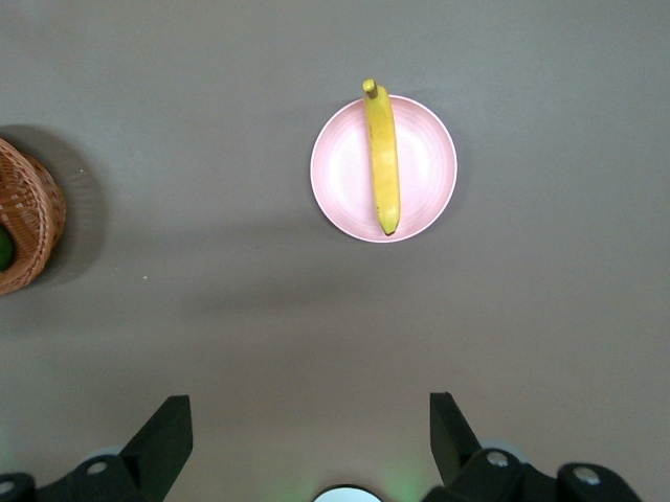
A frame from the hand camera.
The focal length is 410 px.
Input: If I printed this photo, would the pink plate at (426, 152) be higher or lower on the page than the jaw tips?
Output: Higher
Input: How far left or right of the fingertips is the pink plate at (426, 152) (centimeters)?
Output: Right: 13.4 cm
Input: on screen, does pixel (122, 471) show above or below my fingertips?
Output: Below
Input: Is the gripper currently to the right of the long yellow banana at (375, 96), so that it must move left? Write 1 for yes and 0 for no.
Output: 0
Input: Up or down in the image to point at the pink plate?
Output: Up
